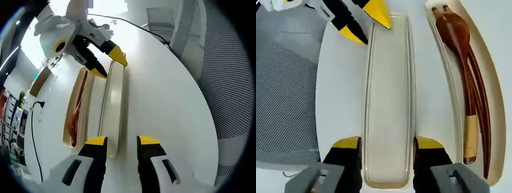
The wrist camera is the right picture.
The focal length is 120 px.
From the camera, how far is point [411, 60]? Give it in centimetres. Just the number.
12.7
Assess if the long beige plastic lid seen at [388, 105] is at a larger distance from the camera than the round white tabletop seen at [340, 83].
no
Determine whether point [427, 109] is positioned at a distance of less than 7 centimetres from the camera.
no
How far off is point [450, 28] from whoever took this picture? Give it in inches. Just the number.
4.2
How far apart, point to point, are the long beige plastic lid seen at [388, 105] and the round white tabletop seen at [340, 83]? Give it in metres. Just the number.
0.109
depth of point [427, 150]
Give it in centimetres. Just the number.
8.3
